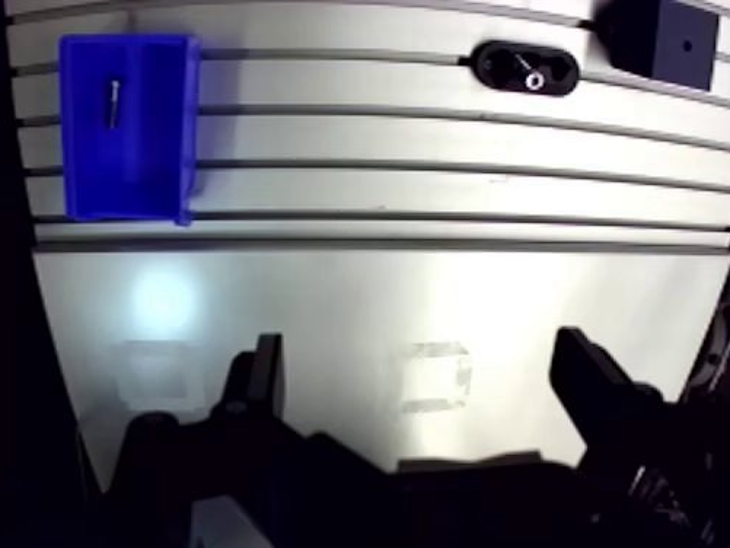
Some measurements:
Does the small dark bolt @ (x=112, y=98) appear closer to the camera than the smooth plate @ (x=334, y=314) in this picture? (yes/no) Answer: Yes
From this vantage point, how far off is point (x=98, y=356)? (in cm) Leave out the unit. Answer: 54.9
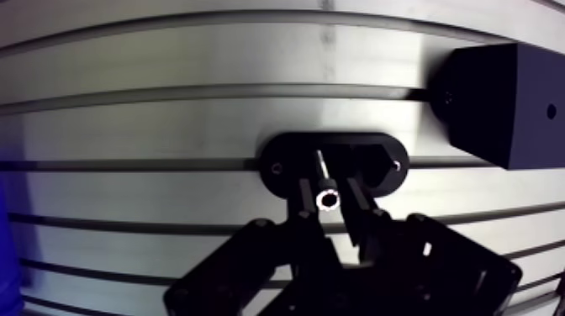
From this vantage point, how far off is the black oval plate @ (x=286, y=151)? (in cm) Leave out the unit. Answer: 21.0
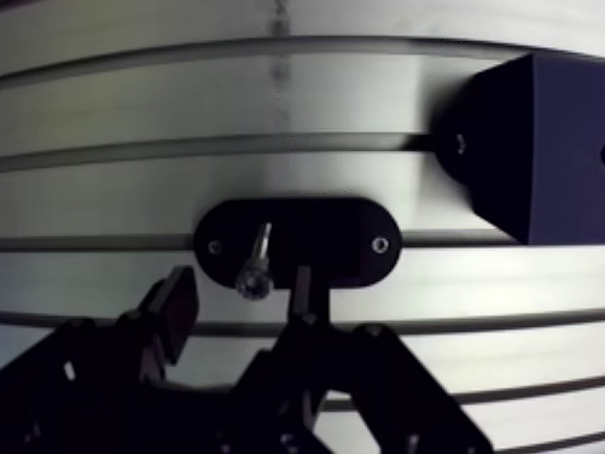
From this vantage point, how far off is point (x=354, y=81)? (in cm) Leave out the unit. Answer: 22.1
